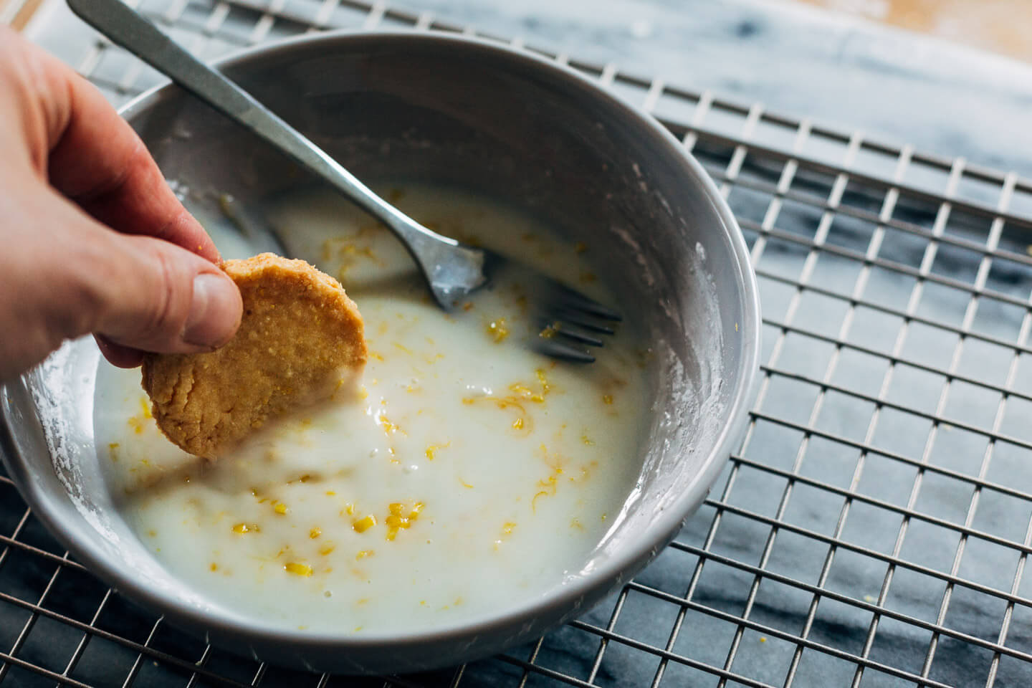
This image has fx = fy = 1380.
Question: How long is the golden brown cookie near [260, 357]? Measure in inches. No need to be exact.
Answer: 2 in

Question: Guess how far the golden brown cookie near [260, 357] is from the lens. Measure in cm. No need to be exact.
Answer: 31 cm

